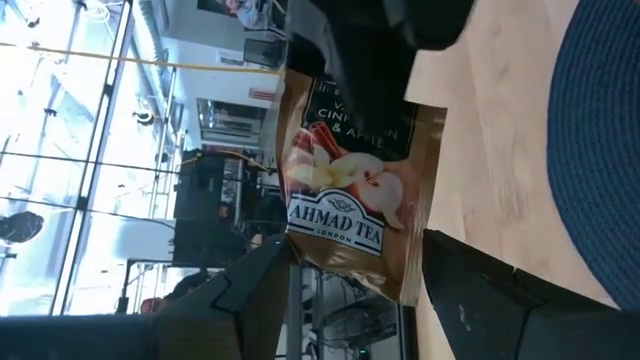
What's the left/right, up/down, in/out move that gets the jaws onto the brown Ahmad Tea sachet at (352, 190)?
0.0 centimetres left, 1.6 centimetres up and 0.4 centimetres forward to get there.
